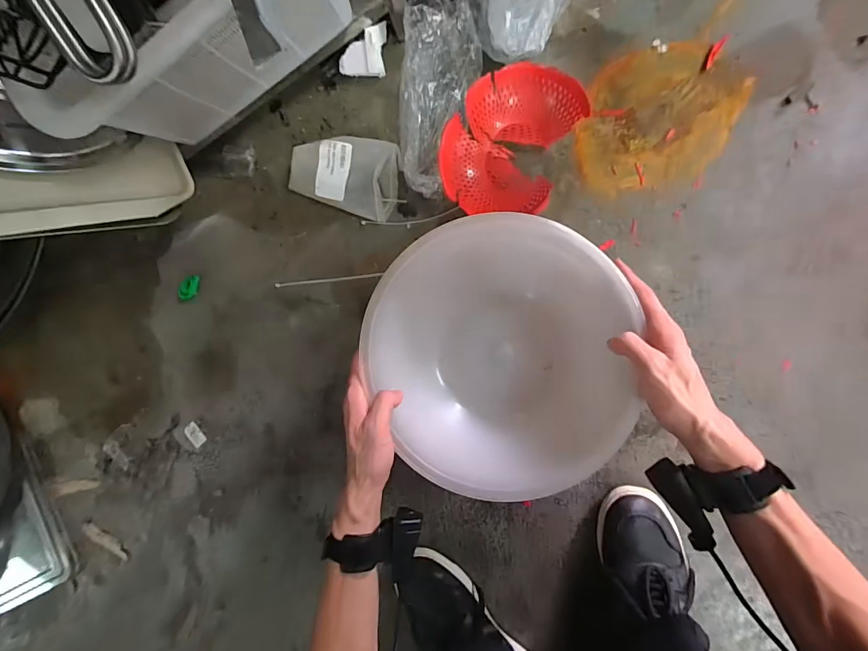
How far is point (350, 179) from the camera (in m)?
0.608
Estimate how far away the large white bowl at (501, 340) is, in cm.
47.3
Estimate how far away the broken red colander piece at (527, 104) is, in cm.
58.2
